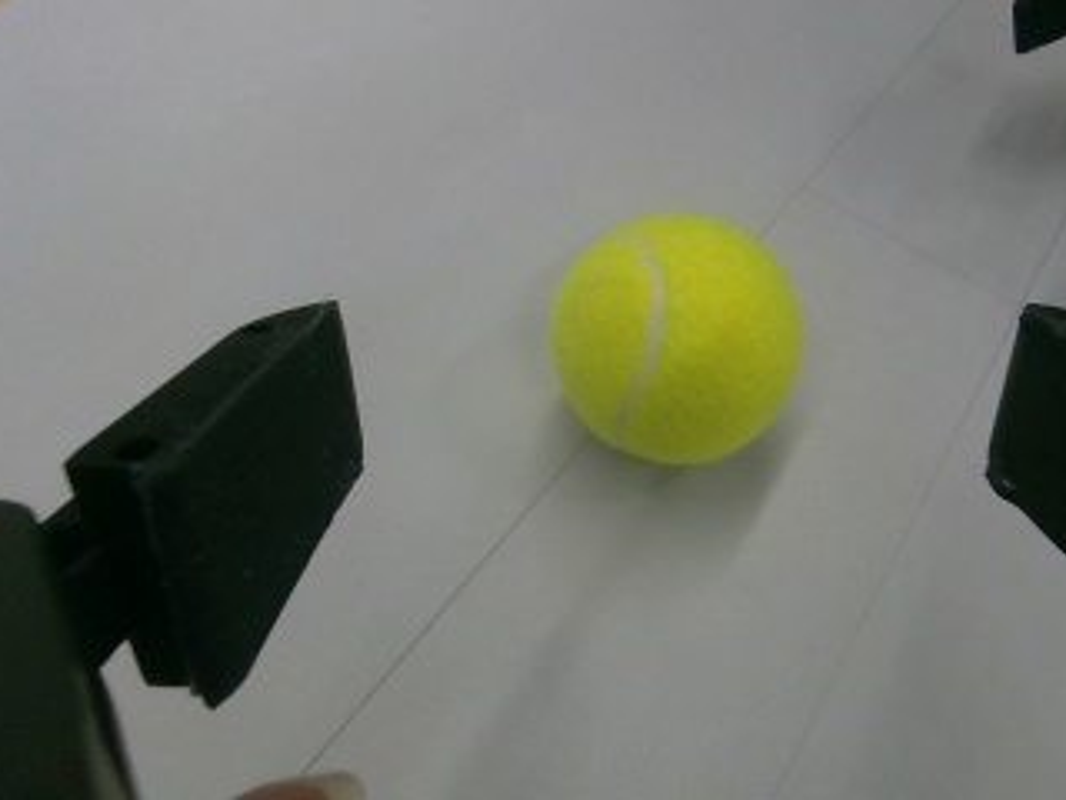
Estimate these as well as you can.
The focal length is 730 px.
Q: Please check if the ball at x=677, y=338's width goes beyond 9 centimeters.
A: no
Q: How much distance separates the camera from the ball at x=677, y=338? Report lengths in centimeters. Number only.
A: 16.5
